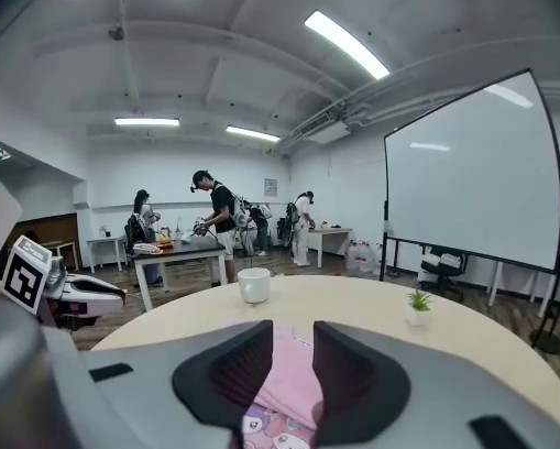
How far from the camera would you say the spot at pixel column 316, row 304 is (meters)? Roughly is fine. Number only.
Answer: 0.46
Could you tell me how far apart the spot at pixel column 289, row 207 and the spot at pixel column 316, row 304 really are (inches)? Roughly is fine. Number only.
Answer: 114
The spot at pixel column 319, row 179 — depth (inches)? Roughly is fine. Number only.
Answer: 172
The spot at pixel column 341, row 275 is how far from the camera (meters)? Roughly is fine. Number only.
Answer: 2.68
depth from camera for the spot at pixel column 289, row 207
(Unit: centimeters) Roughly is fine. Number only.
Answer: 329
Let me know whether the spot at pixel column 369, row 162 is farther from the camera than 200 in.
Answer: no
